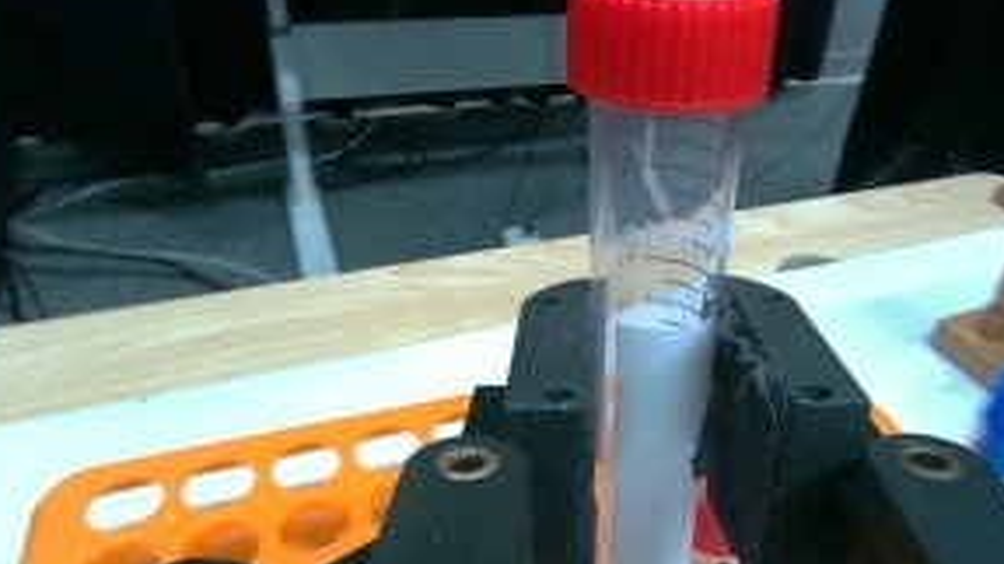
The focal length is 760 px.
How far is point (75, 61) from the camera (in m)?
1.45
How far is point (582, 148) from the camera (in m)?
2.06
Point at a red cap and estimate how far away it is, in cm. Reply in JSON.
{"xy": [669, 26], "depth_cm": 7.0}
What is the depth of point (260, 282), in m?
1.45
